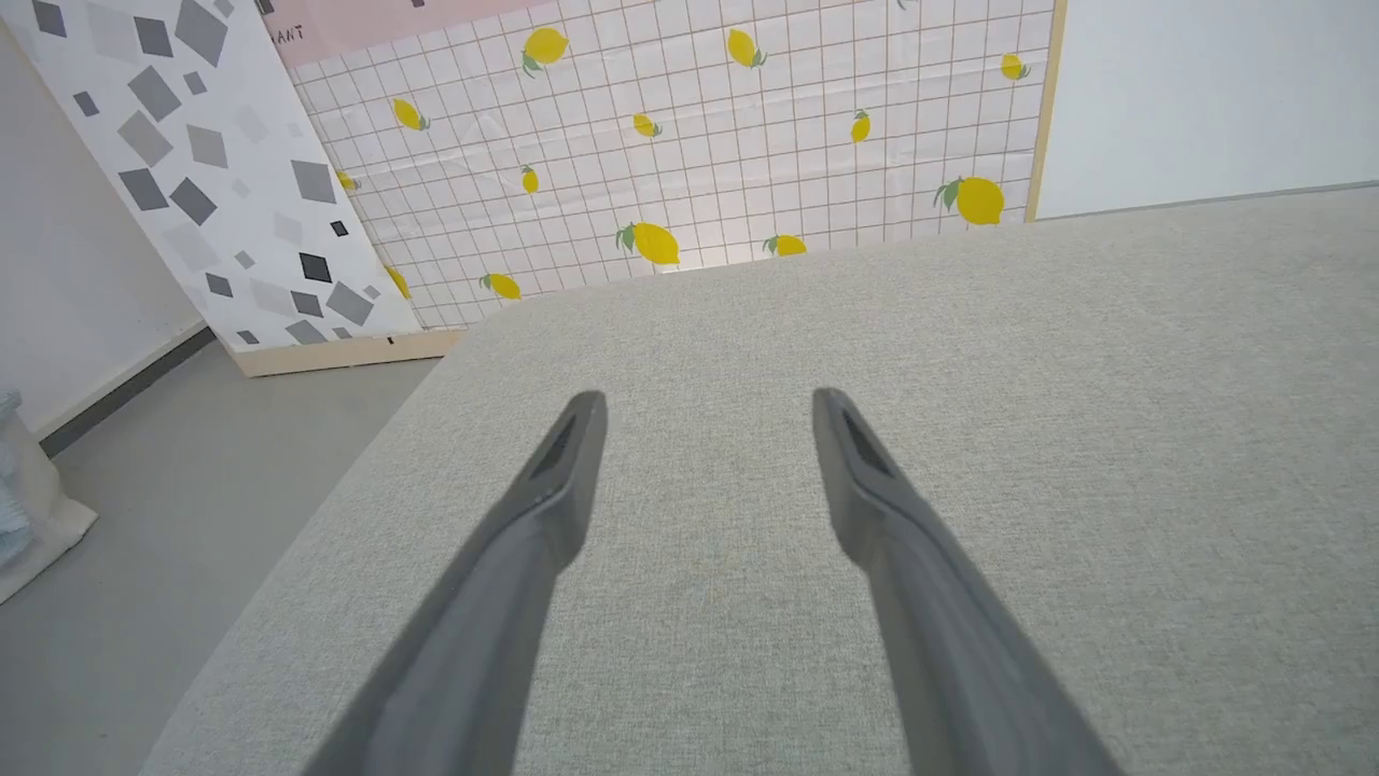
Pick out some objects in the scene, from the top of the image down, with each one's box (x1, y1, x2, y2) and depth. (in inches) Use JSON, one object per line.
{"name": "geometric patterned panel", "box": [291, 0, 1054, 328], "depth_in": 36.9}
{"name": "geometric patterned panel", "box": [0, 0, 420, 349], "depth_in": 37.0}
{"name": "lemon print panel", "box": [521, 27, 569, 78], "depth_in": 33.1}
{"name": "lemon print panel", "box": [727, 29, 768, 68], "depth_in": 32.4}
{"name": "lemon print panel", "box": [934, 177, 1004, 225], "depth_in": 36.5}
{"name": "lemon print panel", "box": [615, 222, 679, 265], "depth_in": 40.4}

